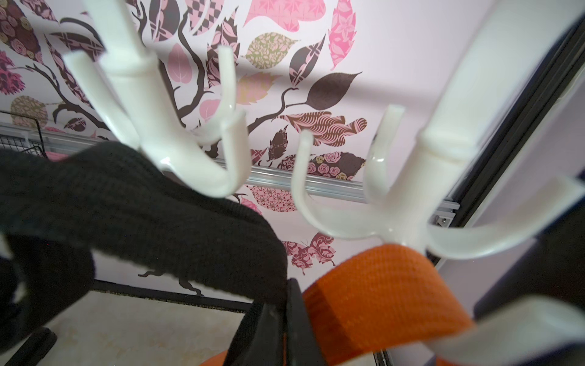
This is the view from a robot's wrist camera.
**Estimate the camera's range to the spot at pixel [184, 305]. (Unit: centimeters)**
Close to 58.4 centimeters.

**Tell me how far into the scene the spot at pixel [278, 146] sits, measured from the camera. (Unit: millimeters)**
Around 423 millimeters.

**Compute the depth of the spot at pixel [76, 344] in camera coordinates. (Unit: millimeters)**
The depth is 473 millimeters.

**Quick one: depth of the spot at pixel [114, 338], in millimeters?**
I'd say 496 millimeters.

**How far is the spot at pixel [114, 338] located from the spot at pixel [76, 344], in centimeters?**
I get 7.2 centimeters.

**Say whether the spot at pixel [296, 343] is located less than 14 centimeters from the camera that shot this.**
Yes.

